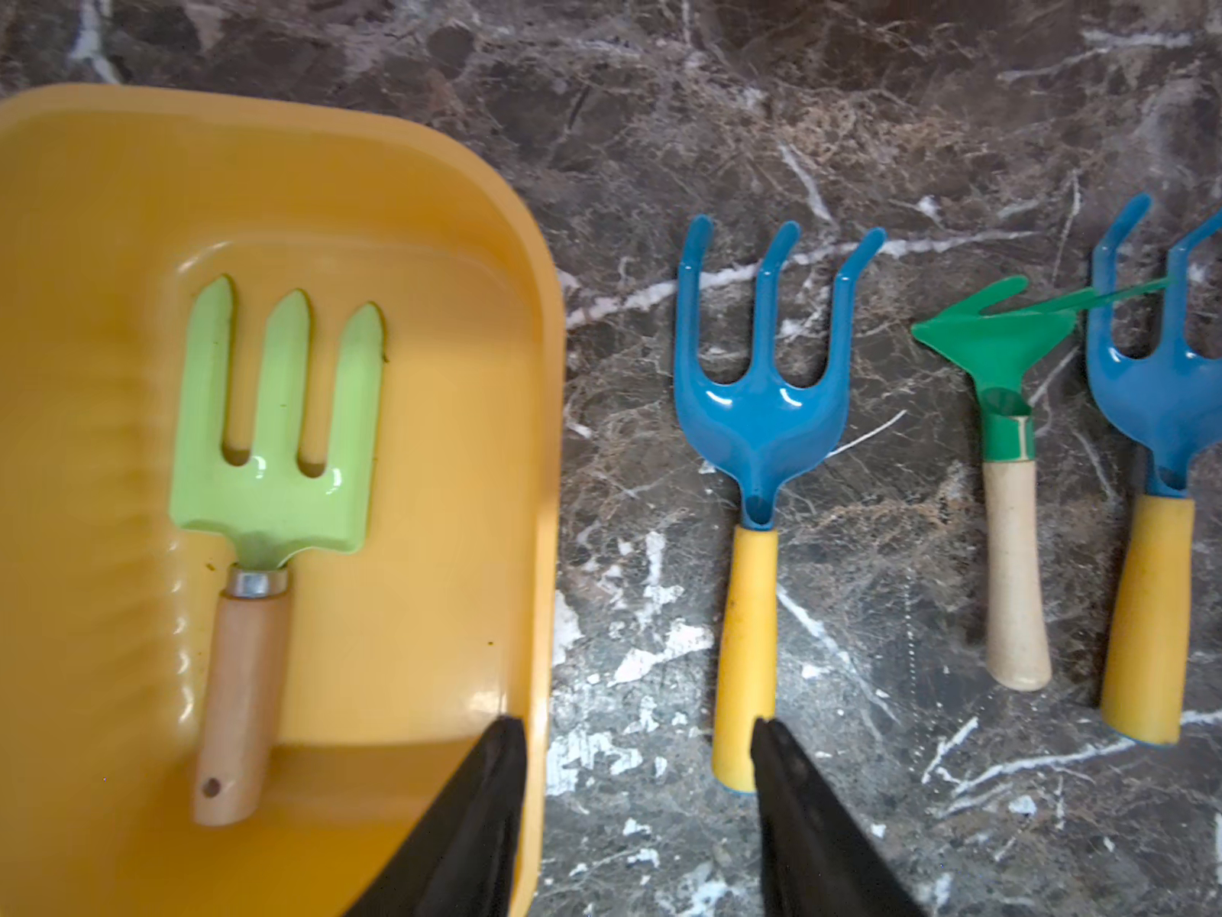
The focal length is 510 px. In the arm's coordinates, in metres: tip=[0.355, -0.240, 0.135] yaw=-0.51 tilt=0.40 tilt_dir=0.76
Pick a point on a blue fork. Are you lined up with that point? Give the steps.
Blue fork: at (762, 428)
Spot straight below the gripper: (600, 558)
Gap right in the image ≈ 0.063 m
Gap up in the image ≈ 0.051 m
Image right, in the arm's axes = (cos(yaw), sin(yaw)) = (cos(-0.51), sin(-0.51)) = (0.873, -0.488)
Image up, in the arm's axes = (-sin(yaw), cos(yaw)) = (0.488, 0.873)
Move = gap right × image right + gap up × image up = 0.063 × (0.873, -0.488) + 0.051 × (0.488, 0.873) = (0.080, 0.014) m
Target = tip + move = (0.355, -0.240) + (0.080, 0.014) = (0.435, -0.226) m
Distance to move = √(0.080² + 0.014²) = 0.081 m
Lined up (within 0.02 m)? 0.081 ≥ 0.02, so no
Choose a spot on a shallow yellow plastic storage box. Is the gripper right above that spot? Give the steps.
Shallow yellow plastic storage box: at (95, 199)
Spot straight below the gripper: (600, 558)
Gap right in the image ≈ -0.155 m
Gap up in the image ≈ 0.118 m
Image right, in the arm's axes = (cos(yaw), sin(yaw)) = (cos(-0.51), sin(-0.51)) = (0.873, -0.488)
Image up, in the arm's axes = (-sin(yaw), cos(yaw)) = (0.488, 0.873)
Move = gap right × image right + gap up × image up = -0.155 × (0.873, -0.488) + 0.118 × (0.488, 0.873) = (-0.078, 0.179) m
Target = tip + move = (0.355, -0.240) + (-0.078, 0.179) = (0.277, -0.061) m
Distance to move = √((-0.078)² + 0.179²) = 0.195 m
Lined up (within 0.02 m)? 0.195 ≥ 0.02, so no
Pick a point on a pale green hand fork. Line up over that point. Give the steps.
Pale green hand fork: at (279, 510)
Spot straight below the gripper: (600, 558)
Gap right in the image ≈ -0.124 m
Gap up in the image ≈ 0.021 m
Image right, in the arm's axes = (cos(yaw), sin(yaw)) = (cos(-0.51), sin(-0.51)) = (0.873, -0.488)
Image up, in the arm's axes = (-sin(yaw), cos(yaw)) = (0.488, 0.873)
Move = gap right × image right + gap up × image up = -0.124 × (0.873, -0.488) + 0.021 × (0.488, 0.873) = (-0.098, 0.079) m
Target = tip + move = (0.355, -0.240) + (-0.098, 0.079) = (0.257, -0.161) m
Distance to move = √((-0.098)² + 0.079²) = 0.126 m
Lined up before moving (within 0.02 m)? 0.126 ≥ 0.02, so no
